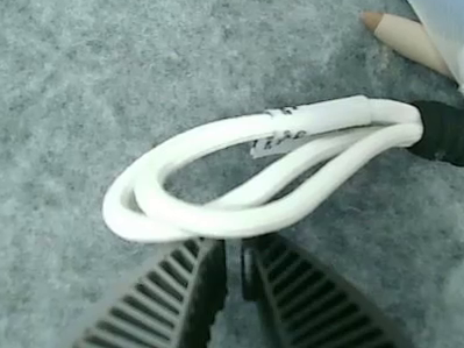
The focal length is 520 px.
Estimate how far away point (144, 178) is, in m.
0.115
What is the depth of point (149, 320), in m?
0.095
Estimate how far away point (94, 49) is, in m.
0.151
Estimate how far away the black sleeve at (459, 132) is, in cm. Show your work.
Actual size ≈ 1.5 cm
Edge pixels: (455, 165), (462, 109)
Size in the image = √((462 - 455)² + (165 - 109)²) = 56 px
Depth = focal length × actual size / size in the image = 520 × 1.5 / 56 = 13.9 cm
